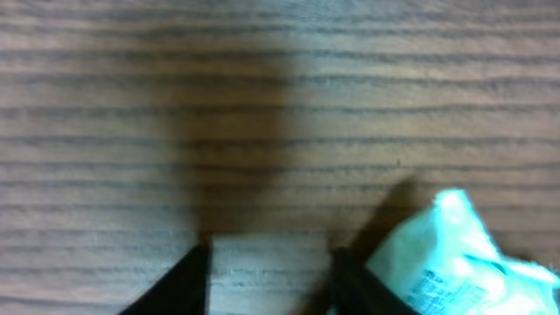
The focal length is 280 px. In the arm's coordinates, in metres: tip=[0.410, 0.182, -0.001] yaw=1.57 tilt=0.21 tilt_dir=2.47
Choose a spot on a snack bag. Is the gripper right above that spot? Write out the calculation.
Snack bag: at (438, 262)
Where the gripper would land: (275, 251)
Gap right in the image ≈ 0.049 m
Gap up in the image ≈ 0.004 m
Image right, in the arm's axes = (cos(yaw), sin(yaw)) = (cos(1.57), sin(1.57)) = (0.001, 1.000)
Image up, in the arm's axes = (-sin(yaw), cos(yaw)) = (-1.000, 0.001)
Move = gap right × image right + gap up × image up = 0.049 × (0.001, 1.000) + 0.004 × (-1.000, 0.001) = (-0.004, 0.049) m
Target = tip + move = (0.410, 0.182) + (-0.004, 0.049) = (0.406, 0.231) m
Length of the move = √((-0.004)² + 0.049²) = 0.049 m
Lined up (within 0.02 m)? 0.049 ≥ 0.02, so no
